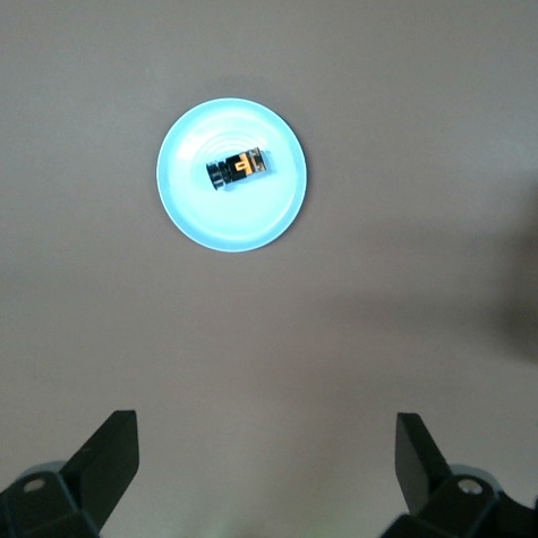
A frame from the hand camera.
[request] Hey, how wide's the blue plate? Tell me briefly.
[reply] 18.5 centimetres, roughly.
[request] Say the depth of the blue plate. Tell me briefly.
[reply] Roughly 56.1 centimetres from the viewpoint.
